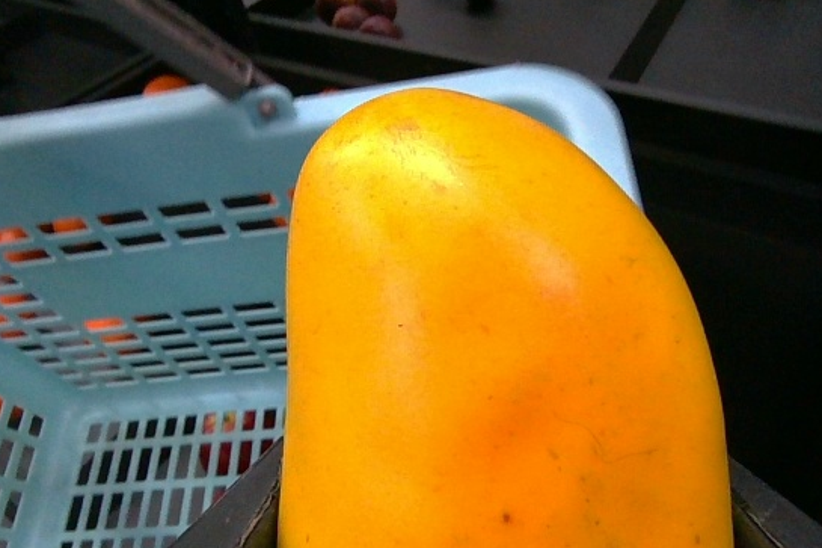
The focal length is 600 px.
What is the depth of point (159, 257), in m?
0.284
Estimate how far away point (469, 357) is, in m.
0.066
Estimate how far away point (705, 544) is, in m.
0.070
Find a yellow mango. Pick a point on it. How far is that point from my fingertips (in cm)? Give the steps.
Where the fingertips would meet: at (492, 451), depth ≈ 10.0 cm
Yellow mango: at (507, 483), depth ≈ 6.4 cm
Forward = object depth - fingertip depth = 6.4 - 10.0 = -3.6 cm
Right of the fingertips ≈ -0.1 cm
Down from the fingertips ≈ -0.5 cm
Total distance = √(forward² + right² + down²) = √((-3.6)² + (-0.1)² + (-0.5)²) = 3.6 cm
